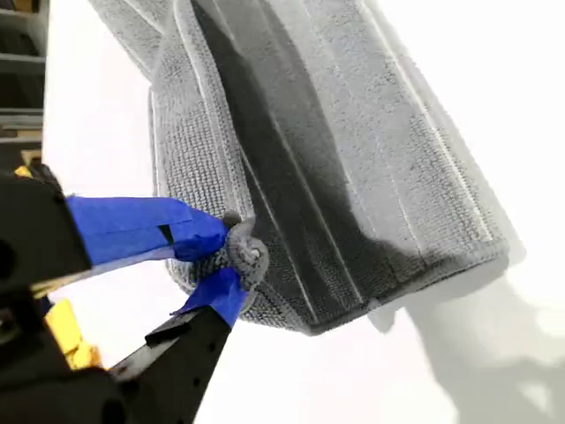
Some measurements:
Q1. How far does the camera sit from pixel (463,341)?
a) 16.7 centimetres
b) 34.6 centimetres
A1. a) 16.7 centimetres

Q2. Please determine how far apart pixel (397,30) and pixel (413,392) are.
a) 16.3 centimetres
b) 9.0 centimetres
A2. a) 16.3 centimetres

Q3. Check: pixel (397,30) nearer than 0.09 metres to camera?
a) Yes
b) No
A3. b) No

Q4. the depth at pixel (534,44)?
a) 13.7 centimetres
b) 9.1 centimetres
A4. a) 13.7 centimetres

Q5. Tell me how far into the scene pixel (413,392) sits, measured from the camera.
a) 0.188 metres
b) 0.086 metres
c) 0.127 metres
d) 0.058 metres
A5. a) 0.188 metres

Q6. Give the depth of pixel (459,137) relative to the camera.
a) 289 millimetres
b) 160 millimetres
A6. b) 160 millimetres

